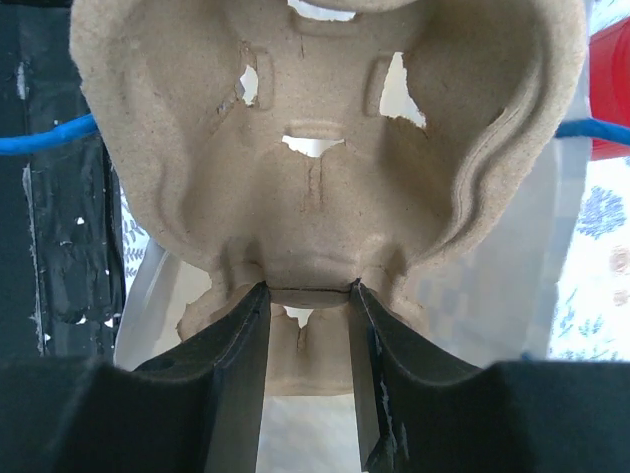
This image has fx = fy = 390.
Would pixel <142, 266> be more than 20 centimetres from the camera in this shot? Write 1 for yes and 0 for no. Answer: 1
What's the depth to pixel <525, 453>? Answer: About 3.2 centimetres from the camera.
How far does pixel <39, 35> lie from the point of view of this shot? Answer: Its depth is about 34.2 centimetres.
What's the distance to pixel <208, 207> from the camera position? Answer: Its depth is about 12.6 centimetres.
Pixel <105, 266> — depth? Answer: 36.4 centimetres, roughly.
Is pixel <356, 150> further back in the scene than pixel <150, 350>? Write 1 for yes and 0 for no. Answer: 0
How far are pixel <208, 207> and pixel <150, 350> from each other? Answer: It comes to 29.2 centimetres.
